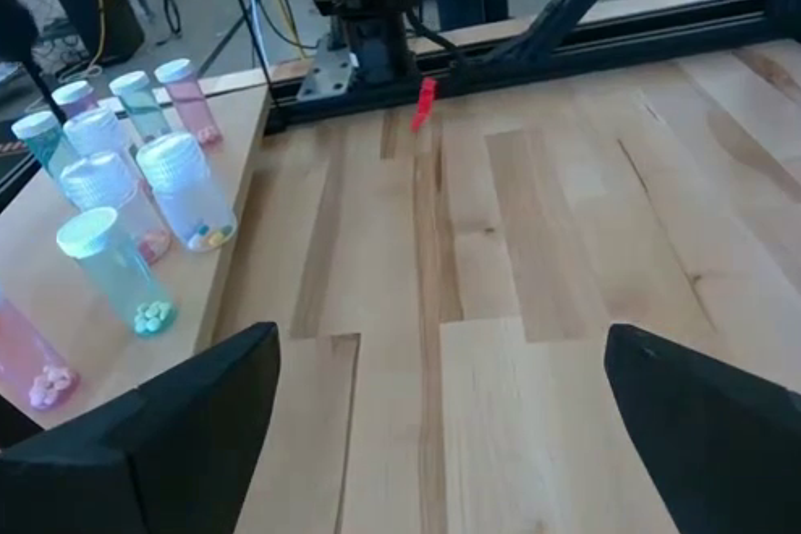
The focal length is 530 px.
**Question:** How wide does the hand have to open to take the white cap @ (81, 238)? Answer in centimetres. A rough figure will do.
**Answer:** 3 cm

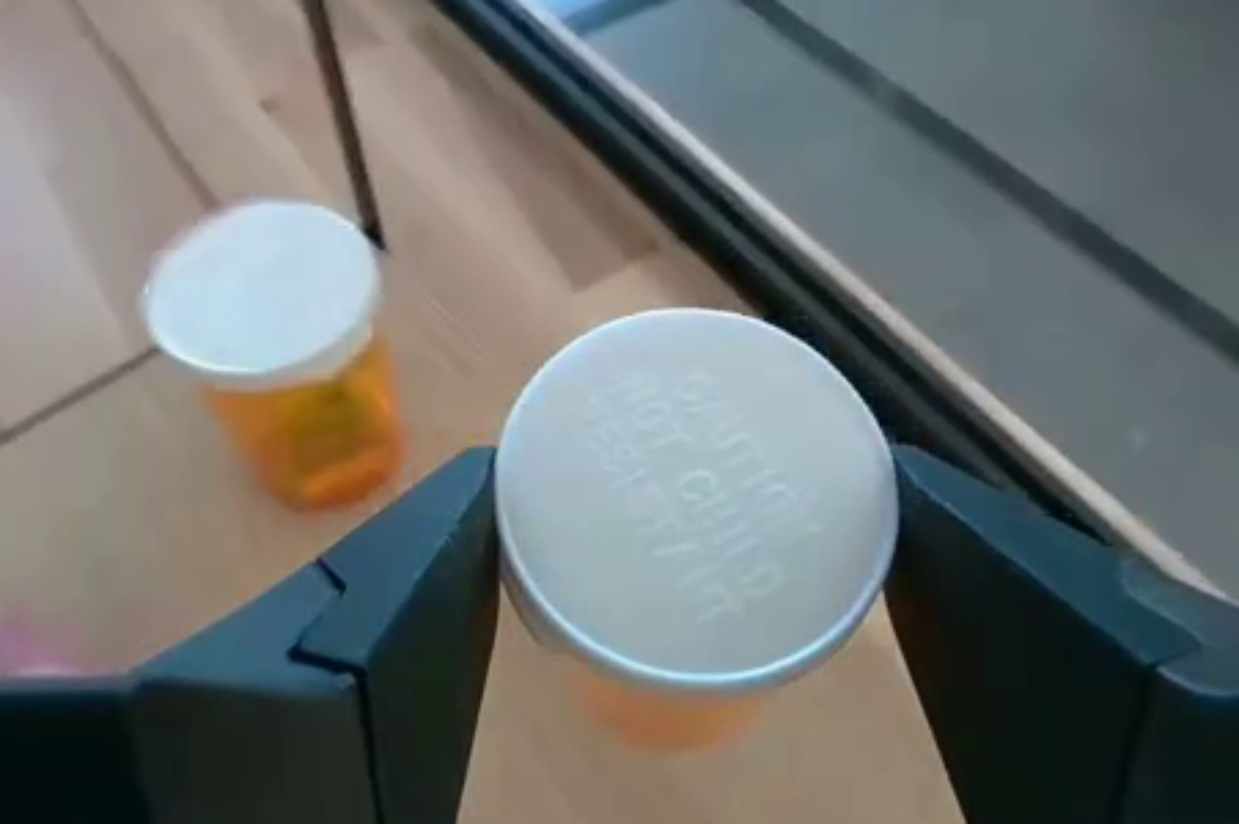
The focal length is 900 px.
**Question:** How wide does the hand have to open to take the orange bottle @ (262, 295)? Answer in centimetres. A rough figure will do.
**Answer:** 4 cm

